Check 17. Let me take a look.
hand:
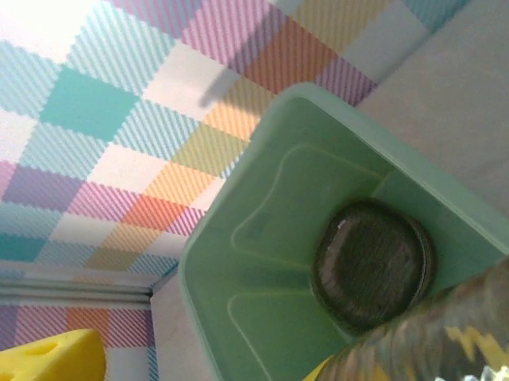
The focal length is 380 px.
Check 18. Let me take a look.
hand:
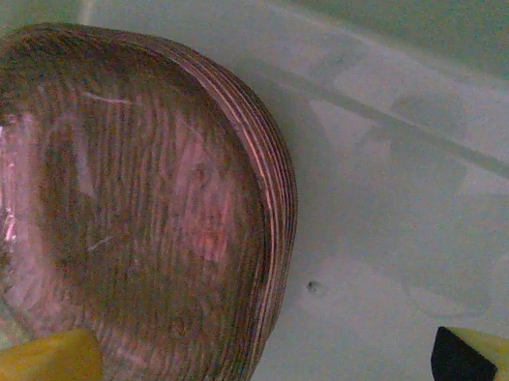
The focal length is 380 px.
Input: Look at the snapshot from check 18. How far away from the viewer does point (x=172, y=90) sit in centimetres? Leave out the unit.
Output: 12.5
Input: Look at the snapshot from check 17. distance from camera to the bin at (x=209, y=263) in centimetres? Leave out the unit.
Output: 42.5
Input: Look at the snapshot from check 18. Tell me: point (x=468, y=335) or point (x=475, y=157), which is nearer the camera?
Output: point (x=468, y=335)
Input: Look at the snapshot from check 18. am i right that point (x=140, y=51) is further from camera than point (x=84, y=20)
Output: No
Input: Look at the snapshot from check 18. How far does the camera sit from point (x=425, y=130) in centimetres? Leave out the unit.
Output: 13.6
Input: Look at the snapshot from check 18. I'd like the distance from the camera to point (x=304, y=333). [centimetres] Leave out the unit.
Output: 16.2
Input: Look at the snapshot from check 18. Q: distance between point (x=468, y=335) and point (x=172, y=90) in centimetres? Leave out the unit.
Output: 10.8
